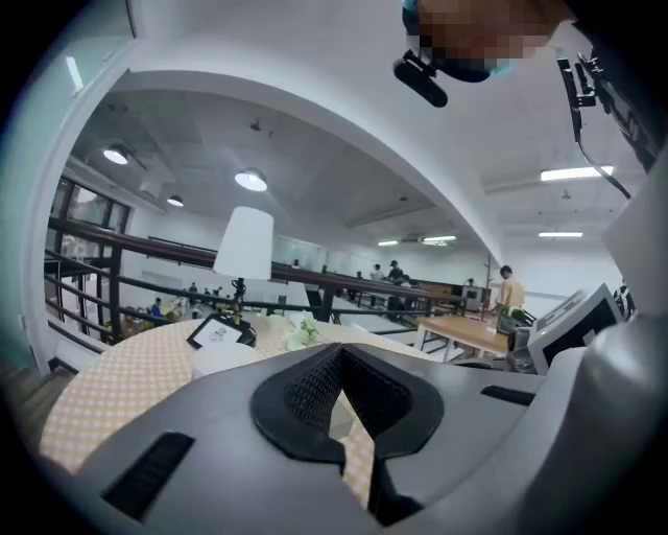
Which has the larger depth value, the spot at pixel <347, 168> or the cup at <224, 358>? Reply in plain English.
Between the spot at pixel <347, 168> and the cup at <224, 358>, the object deeper in the scene is the spot at pixel <347, 168>.

What is the distance between the camera and the spot at pixel <201, 165>? Report lengths in m. Roughly is fine. Reply in plain English.
In camera coordinates, the spot at pixel <201, 165> has a depth of 2.8 m.

Could you estimate how far the spot at pixel <388, 346> is from the camera? Report lengths in m. Roughly is fine. Reply in plain English.
The photo places the spot at pixel <388, 346> at a depth of 0.6 m.

What depth does the camera see the spot at pixel <225, 209> at? Report lengths in m. Roughly is fine. Reply in plain English.
Seen from the camera, the spot at pixel <225, 209> lies at a depth of 4.1 m.

What's the range from the camera to the spot at pixel <454, 245>? Report lengths in m. Roughly is fine. Reply in plain English.
By my estimate, the spot at pixel <454, 245> is 4.8 m from the camera.

camera to the spot at pixel <216, 241> longer than camera to the spot at pixel <363, 161>? Yes or no?
Yes

How far is the spot at pixel <388, 346> to the cup at <224, 358>? Report lengths in m. Roughly is fine. Reply in plain English.
Between the spot at pixel <388, 346> and the cup at <224, 358>, the distance is 0.6 m.

